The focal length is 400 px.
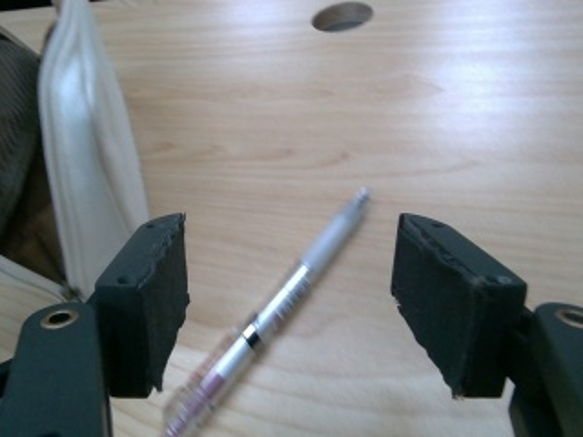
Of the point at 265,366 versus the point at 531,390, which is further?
the point at 265,366

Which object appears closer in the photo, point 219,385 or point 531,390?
point 531,390

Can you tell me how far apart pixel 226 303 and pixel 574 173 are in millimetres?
173

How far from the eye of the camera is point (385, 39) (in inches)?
11.65

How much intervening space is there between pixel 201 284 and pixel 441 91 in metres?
0.183

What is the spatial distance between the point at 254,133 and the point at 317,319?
0.134 meters

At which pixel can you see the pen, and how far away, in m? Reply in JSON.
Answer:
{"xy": [283, 301], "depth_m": 0.176}

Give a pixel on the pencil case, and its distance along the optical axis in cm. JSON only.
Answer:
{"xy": [92, 164], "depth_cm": 13.5}

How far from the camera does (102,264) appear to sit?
163 mm

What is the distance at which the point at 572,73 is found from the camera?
238 millimetres

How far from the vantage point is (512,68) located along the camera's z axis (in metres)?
0.250

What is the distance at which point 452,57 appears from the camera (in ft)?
0.877

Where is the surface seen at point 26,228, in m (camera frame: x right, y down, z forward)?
(-0.113, 0.004, 0.158)

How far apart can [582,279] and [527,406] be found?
12.2cm

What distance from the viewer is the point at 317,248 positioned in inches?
7.36

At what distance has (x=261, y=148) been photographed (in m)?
0.245

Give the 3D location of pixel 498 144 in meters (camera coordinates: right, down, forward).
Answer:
(0.107, -0.038, 0.214)

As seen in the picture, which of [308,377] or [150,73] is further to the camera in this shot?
[150,73]

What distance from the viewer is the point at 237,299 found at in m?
0.182
